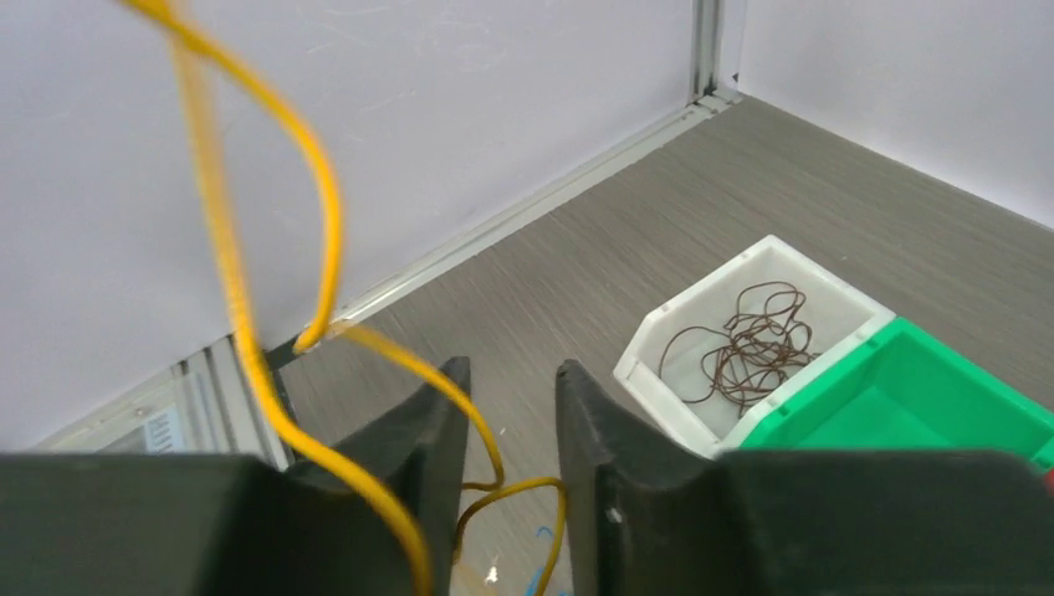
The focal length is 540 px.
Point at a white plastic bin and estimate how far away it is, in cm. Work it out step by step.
Position in the image: (843, 316)
Endpoints: (650, 414), (826, 270)
Size in the image = √((826 − 650)² + (414 − 270)²) = 227 px
Real size ≈ 18.5 cm
Depth = focal length × real size ÷ size in the image = 540 × 18.5 ÷ 227 = 44.0 cm
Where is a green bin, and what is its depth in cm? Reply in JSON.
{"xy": [905, 396], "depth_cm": 42.2}
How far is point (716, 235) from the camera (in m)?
0.589
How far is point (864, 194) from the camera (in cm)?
58.4
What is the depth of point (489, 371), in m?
0.538
